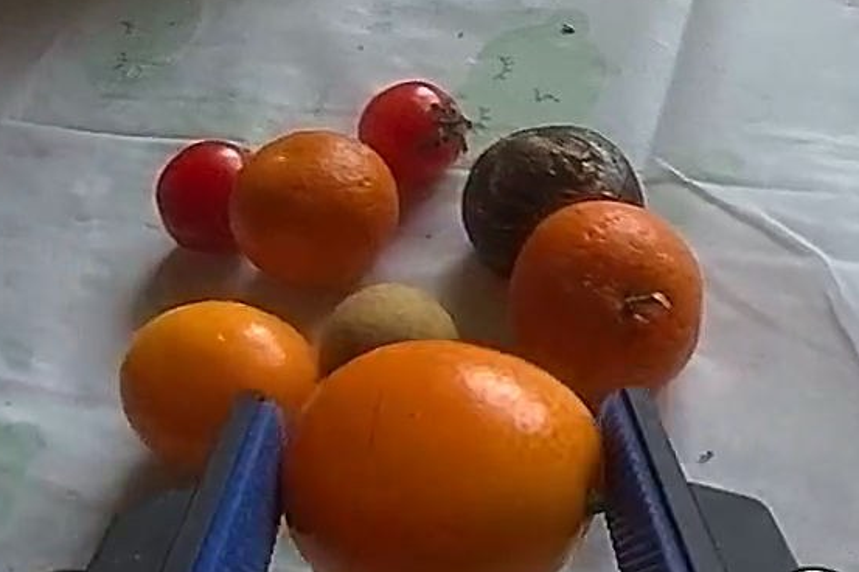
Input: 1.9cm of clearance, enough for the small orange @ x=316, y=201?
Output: No
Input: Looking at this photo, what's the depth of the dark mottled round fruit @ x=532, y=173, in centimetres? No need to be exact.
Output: 21cm
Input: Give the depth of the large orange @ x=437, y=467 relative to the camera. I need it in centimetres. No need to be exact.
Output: 11cm
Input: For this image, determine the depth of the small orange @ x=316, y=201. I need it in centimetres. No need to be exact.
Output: 22cm
